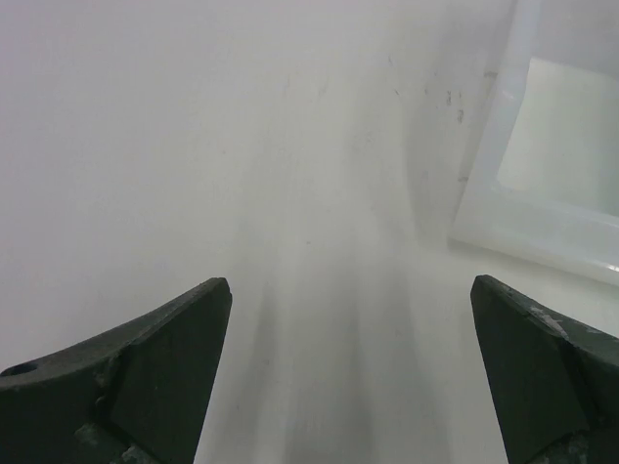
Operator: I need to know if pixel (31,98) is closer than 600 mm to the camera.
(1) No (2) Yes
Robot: 2
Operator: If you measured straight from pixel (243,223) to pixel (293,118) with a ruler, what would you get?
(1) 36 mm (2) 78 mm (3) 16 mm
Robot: 2
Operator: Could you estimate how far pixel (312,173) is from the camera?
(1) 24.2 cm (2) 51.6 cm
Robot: 1
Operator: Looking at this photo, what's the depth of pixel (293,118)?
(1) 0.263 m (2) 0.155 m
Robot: 1
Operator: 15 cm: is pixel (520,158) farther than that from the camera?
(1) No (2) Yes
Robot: 2
